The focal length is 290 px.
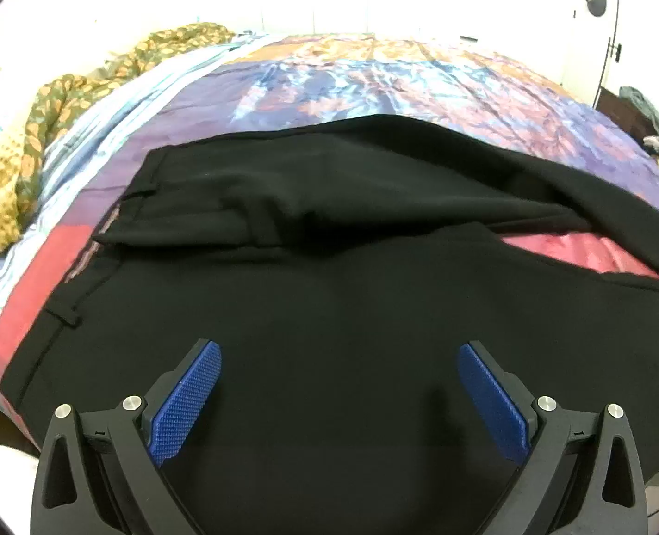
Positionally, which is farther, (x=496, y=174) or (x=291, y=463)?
(x=496, y=174)

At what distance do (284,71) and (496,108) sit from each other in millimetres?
442

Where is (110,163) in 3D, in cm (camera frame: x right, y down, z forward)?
(-33.0, -15.2, 31.3)

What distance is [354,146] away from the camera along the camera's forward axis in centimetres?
25.1

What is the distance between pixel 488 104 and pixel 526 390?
0.501 metres

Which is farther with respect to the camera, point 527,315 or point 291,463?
point 527,315

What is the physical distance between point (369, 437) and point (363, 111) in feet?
1.255

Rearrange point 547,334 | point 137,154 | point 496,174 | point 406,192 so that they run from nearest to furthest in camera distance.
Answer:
point 547,334 → point 406,192 → point 496,174 → point 137,154

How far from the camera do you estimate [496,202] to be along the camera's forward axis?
7.31 inches

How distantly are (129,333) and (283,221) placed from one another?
117mm

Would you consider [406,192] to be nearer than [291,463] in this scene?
No

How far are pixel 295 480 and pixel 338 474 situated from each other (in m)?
0.017

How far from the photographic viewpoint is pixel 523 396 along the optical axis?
6.3cm

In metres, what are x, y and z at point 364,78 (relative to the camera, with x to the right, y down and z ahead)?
(0.065, -0.356, 0.450)

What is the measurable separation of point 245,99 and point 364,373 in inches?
18.40

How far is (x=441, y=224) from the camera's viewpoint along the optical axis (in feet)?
0.586

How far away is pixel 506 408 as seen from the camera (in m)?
0.063

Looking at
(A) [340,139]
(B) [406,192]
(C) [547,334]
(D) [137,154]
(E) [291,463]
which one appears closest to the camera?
(E) [291,463]

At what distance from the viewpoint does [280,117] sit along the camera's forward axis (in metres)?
0.351

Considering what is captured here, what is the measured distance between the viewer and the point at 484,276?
143 mm

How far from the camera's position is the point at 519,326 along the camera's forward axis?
0.395ft

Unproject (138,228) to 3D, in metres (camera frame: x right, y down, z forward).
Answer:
(-0.150, -0.030, 0.185)

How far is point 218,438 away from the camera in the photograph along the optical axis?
97 millimetres
